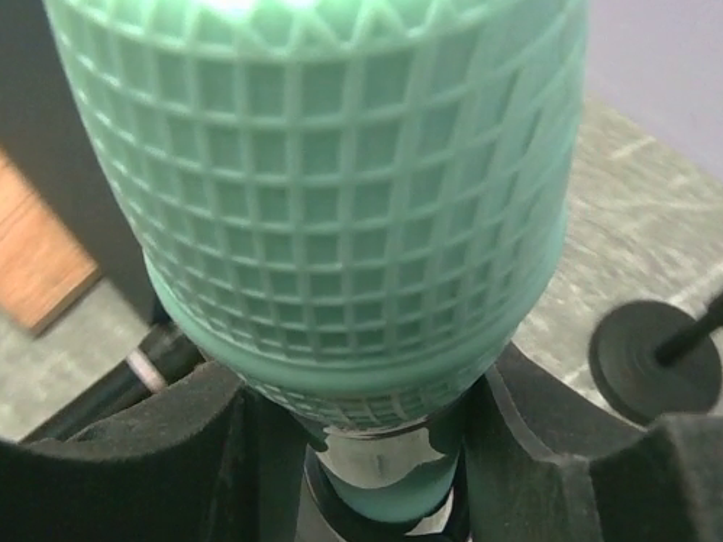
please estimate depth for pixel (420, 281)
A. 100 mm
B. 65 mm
B. 65 mm
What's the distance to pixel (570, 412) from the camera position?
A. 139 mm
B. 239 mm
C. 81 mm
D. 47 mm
C. 81 mm
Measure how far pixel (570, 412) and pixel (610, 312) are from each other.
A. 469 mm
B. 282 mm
A. 469 mm
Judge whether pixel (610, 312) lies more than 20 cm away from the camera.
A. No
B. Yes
B. Yes
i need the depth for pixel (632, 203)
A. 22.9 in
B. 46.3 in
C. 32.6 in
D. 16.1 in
A. 22.9 in
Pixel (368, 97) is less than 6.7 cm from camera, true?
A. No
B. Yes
B. Yes
